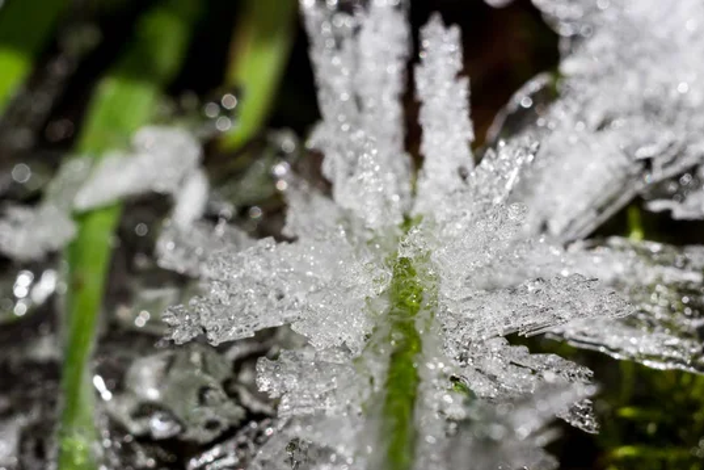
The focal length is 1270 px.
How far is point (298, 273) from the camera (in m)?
0.07
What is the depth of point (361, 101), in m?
0.09
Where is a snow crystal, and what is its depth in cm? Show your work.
Pixel: (286, 293)
Endpoints: (168, 314), (386, 280)
Size in the image = √((386 − 168)² + (314 − 280)²) = 221 px
True size ≈ 1.2 cm
Distance = focal length × true size ÷ size in the image = 1270 × 1.2 ÷ 221 = 6.9 cm
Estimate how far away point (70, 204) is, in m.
0.10
